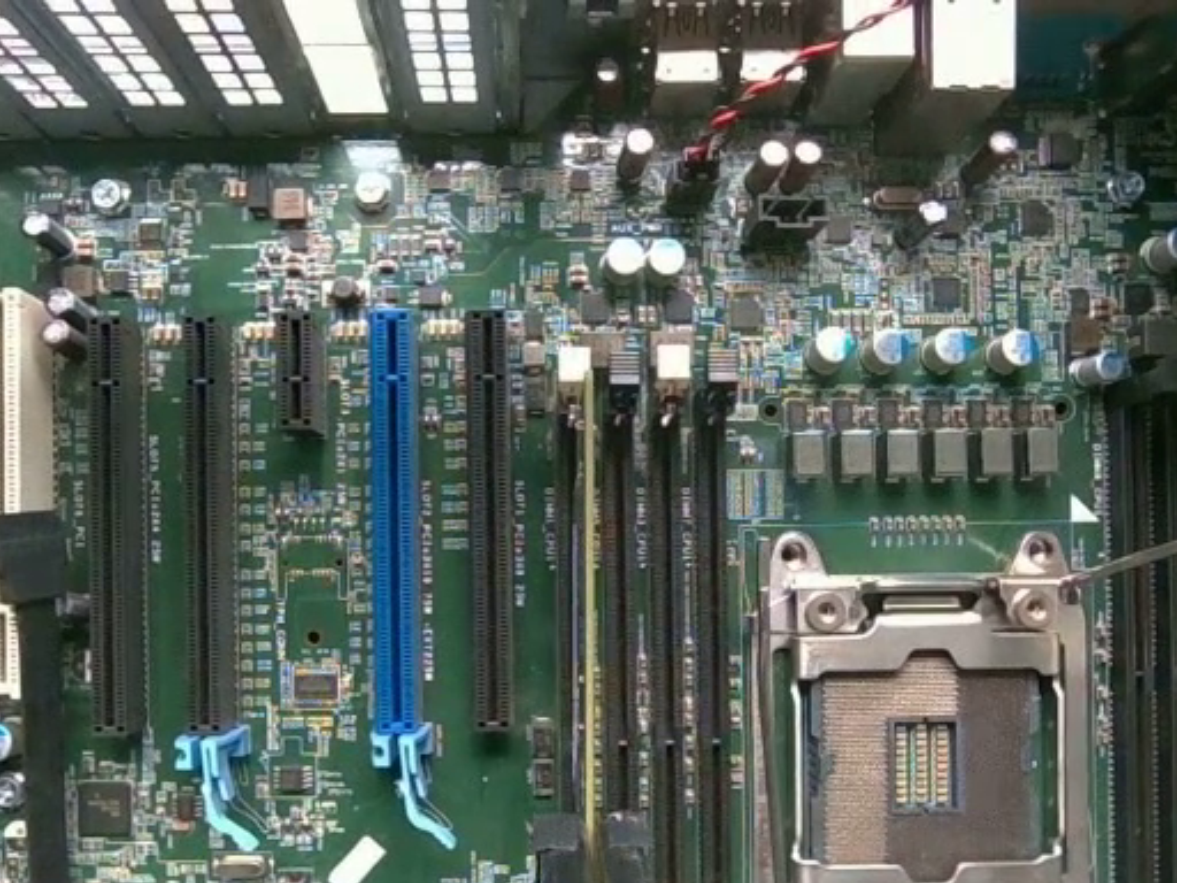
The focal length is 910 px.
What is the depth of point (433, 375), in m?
0.20
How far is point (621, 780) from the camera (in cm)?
20.3
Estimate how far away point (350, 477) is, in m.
0.20
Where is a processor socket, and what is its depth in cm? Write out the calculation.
Position in the image: (927, 759)
Endpoints: (755, 755), (1090, 755)
Span in pixels = 1090 − 755 = 335 px
Physical span ≈ 7.7 cm
Depth = focal length × physical span ÷ span in pixels = 910 × 7.7 ÷ 335 = 20.9 cm
